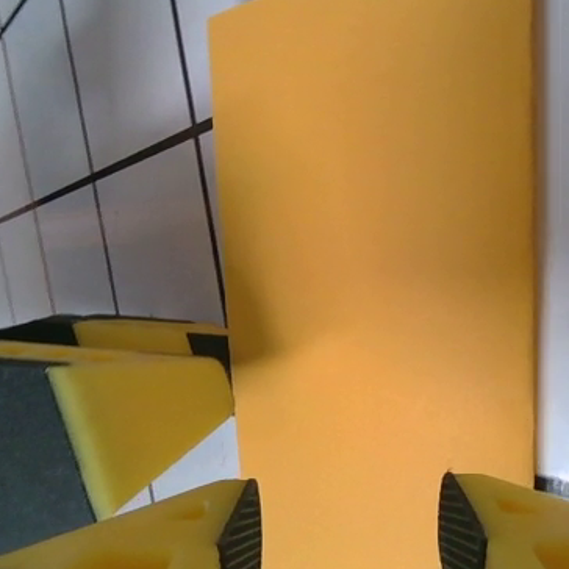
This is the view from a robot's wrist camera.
As the gripper's camera sees it, which way, up or down, to aim at the paper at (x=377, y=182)? Answer in JSON.
Answer:
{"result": "up"}
Tool tip moves 31 millimetres along its heading. Still short of the paper afterwards? Answer in JSON.
Answer:
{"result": true}
What lateral correction lines the TCP up with the paper in millimeters? Answer in JSON. Count left as positive.
Answer:
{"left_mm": -7}
